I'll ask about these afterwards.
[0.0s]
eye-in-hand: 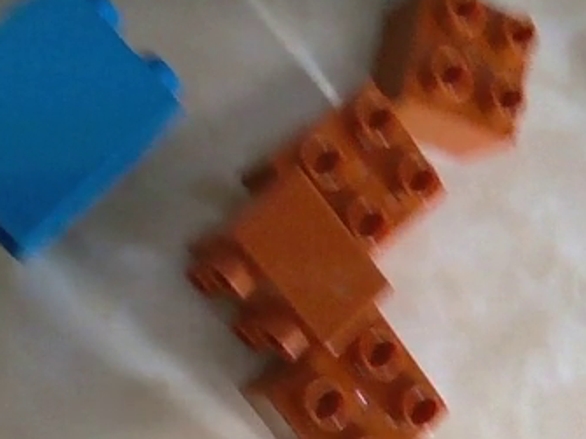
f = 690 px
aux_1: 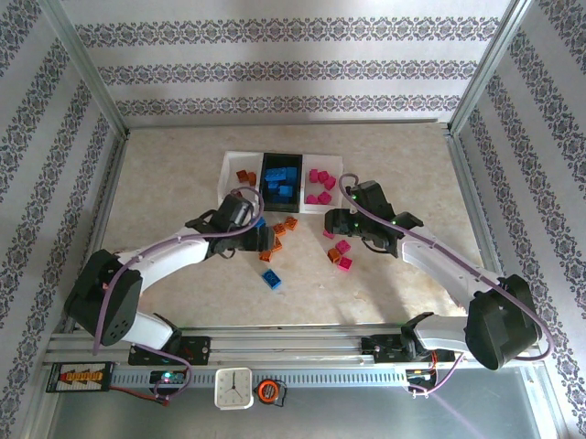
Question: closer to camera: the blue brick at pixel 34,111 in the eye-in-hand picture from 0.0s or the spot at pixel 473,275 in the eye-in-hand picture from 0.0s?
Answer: The blue brick at pixel 34,111 in the eye-in-hand picture from 0.0s.

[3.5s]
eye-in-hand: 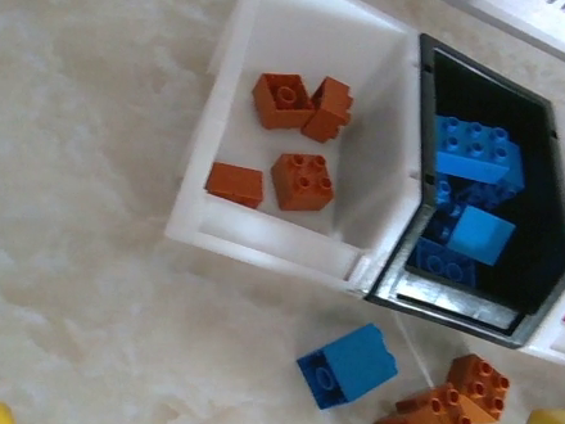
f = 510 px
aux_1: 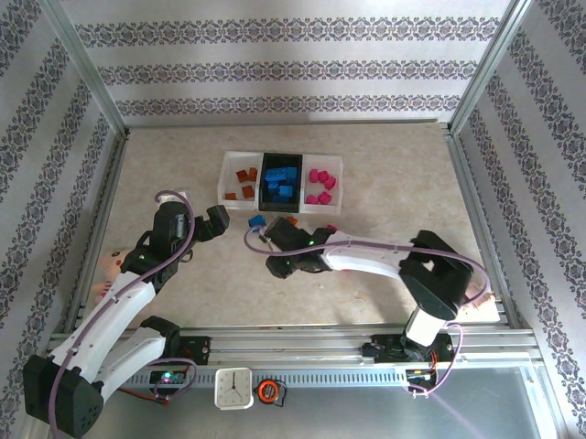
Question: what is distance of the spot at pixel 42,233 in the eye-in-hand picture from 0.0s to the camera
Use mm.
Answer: 113 millimeters.

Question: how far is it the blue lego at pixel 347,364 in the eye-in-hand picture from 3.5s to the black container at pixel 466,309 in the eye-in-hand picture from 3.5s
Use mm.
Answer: 95 millimeters.

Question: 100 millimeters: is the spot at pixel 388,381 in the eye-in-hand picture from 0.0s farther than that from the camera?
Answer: Yes.

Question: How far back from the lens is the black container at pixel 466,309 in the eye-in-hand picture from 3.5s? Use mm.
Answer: 313 millimeters.

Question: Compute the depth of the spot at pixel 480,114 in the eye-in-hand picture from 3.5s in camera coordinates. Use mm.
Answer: 392 millimeters.

